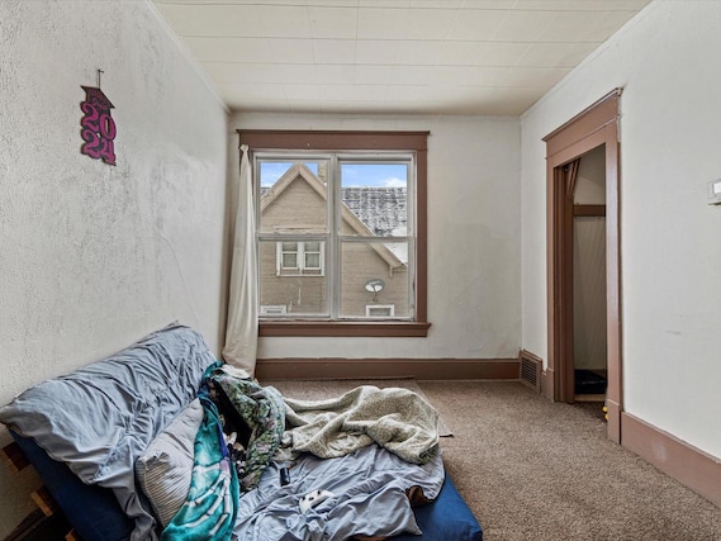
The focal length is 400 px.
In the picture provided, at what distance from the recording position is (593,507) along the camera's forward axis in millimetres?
1809

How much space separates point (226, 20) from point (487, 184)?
8.48 feet

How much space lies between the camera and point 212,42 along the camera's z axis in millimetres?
2550

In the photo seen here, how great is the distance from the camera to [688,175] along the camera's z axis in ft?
6.53

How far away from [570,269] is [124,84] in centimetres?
324

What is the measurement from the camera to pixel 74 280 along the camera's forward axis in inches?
60.7

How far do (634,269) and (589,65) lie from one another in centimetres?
149

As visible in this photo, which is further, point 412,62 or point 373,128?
point 373,128

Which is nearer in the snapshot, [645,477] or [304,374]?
[645,477]

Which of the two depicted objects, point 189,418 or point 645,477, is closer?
point 189,418

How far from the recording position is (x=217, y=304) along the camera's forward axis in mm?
3449

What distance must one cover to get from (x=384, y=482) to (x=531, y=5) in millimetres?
2511

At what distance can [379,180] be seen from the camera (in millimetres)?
3923

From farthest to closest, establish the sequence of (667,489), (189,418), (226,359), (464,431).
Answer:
1. (226,359)
2. (464,431)
3. (667,489)
4. (189,418)

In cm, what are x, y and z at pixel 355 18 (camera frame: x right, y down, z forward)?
(-3, -145, 232)

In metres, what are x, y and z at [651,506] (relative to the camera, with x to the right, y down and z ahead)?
(1.31, 1.06, 1.82)

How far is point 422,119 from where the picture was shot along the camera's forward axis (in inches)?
150

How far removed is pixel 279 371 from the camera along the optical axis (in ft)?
12.3

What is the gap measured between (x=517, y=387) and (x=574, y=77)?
8.39 feet

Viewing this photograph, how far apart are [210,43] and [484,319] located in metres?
3.14

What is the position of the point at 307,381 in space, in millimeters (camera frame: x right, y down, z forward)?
(-490, 1021, 3679)

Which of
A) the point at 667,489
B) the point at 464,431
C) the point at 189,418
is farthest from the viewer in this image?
the point at 464,431

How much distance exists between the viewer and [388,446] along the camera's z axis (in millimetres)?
1810
